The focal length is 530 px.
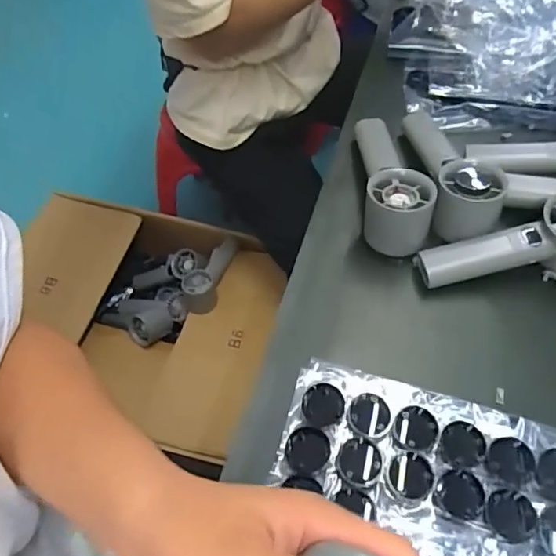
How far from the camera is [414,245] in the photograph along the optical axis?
0.443 meters

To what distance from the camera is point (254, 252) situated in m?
0.992

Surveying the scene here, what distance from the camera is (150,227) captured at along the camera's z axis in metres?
1.024

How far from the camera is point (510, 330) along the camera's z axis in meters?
0.482

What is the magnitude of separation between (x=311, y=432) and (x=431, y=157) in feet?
0.982

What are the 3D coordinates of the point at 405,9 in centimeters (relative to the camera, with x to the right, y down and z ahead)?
(16.6, -35.1, 66.0)

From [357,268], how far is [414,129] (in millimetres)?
168

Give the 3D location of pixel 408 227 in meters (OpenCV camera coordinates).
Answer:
(0.107, -0.042, 0.428)

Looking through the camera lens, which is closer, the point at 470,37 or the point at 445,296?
the point at 445,296

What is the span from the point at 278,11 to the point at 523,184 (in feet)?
1.220

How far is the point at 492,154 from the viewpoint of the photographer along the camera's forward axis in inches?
19.77

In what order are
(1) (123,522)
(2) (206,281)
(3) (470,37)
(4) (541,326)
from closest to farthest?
1. (1) (123,522)
2. (4) (541,326)
3. (3) (470,37)
4. (2) (206,281)

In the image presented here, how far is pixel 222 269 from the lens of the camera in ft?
3.280

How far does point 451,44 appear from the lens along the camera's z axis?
58.4cm

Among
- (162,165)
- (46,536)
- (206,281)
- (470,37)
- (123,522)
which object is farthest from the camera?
(162,165)

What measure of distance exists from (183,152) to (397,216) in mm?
738

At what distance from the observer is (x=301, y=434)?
36.8cm

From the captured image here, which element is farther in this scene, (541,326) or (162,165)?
(162,165)

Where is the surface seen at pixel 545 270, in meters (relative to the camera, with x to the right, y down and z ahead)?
(0.231, -0.007, 0.451)

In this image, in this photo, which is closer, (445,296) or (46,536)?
(46,536)

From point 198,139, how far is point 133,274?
37.3 cm

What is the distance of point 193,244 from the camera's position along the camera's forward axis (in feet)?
3.342

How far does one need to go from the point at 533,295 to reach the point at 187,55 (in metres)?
0.581
